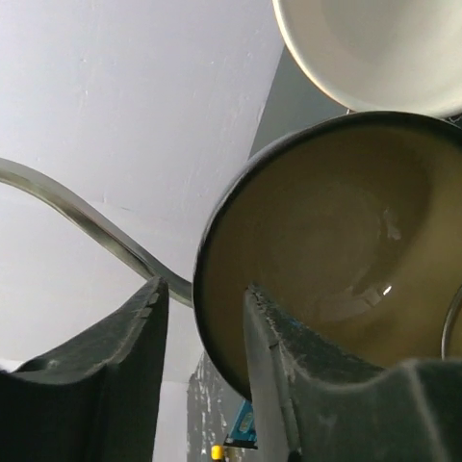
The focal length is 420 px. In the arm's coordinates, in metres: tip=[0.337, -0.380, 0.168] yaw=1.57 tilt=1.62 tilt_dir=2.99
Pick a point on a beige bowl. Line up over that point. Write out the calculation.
Beige bowl: at (359, 241)
Going straight down, the gripper lands at: (212, 286)
Error right in the image ≈ 0.016 m
Error up in the image ≈ 0.027 m
Image right, in the arm's axes = (cos(yaw), sin(yaw)) = (cos(1.57), sin(1.57)) = (0.001, 1.000)
Image up, in the arm's axes = (-sin(yaw), cos(yaw)) = (-1.000, 0.001)
Move = error right * image right + error up * image up = 0.016 * (0.001, 1.000) + 0.027 * (-1.000, 0.001) = (-0.027, 0.016) m
New position = tip + move = (0.337, -0.380) + (-0.027, 0.016) = (0.310, -0.364) m
Length of the move = sqrt((-0.027)^2 + 0.016^2) = 0.031 m
Lined up before the move (within 0.02 m)? 0.031 >= 0.02, so no
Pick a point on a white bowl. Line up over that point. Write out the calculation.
White bowl: at (407, 48)
Going straight down, the gripper lands at: (212, 286)
Error right in the image ≈ 0.076 m
Error up in the image ≈ 0.102 m
Image right, in the arm's axes = (cos(yaw), sin(yaw)) = (cos(1.57), sin(1.57)) = (0.001, 1.000)
Image up, in the arm's axes = (-sin(yaw), cos(yaw)) = (-1.000, 0.001)
Move = error right * image right + error up * image up = 0.076 * (0.001, 1.000) + 0.102 * (-1.000, 0.001) = (-0.102, 0.076) m
New position = tip + move = (0.337, -0.380) + (-0.102, 0.076) = (0.235, -0.304) m
Length of the move = sqrt((-0.102)^2 + 0.076^2) = 0.127 m
Lined up before the move (within 0.02 m)? 0.127 >= 0.02, so no
